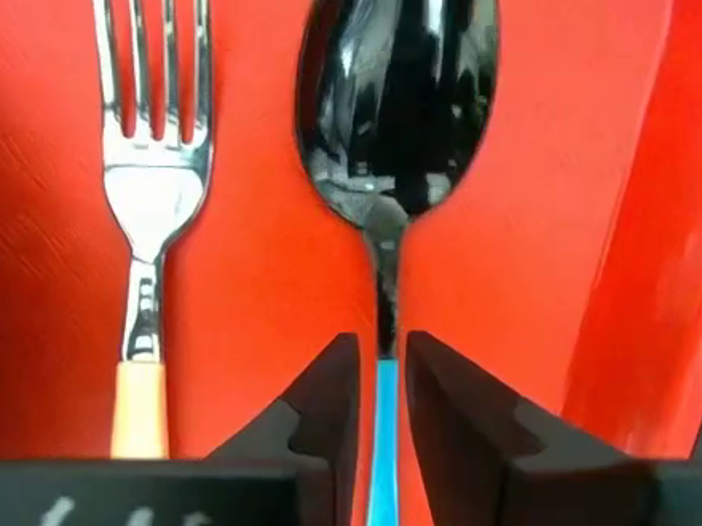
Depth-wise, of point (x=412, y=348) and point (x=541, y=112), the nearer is point (x=412, y=348).
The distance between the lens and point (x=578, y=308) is 12.9 cm.
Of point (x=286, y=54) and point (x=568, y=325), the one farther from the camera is point (x=568, y=325).
